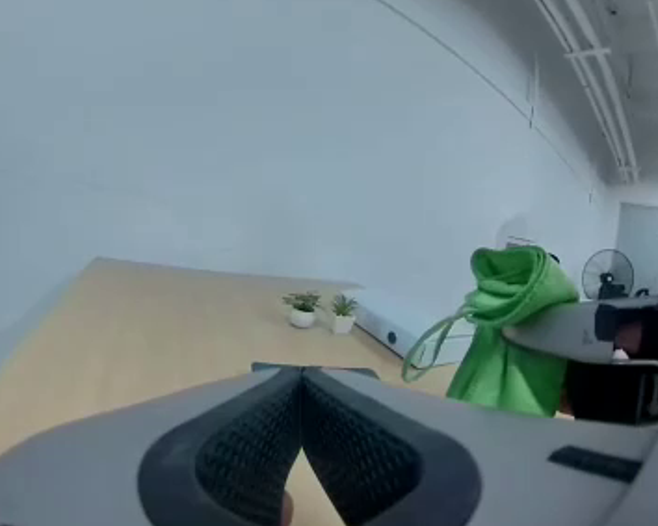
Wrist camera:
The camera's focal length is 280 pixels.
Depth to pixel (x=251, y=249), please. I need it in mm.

1055mm

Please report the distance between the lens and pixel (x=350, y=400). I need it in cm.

8.8cm

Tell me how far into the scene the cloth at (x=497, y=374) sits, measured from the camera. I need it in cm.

17.8cm

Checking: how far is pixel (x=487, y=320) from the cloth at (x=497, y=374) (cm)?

4.8cm

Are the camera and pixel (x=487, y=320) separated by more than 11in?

no

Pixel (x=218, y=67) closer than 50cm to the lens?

no

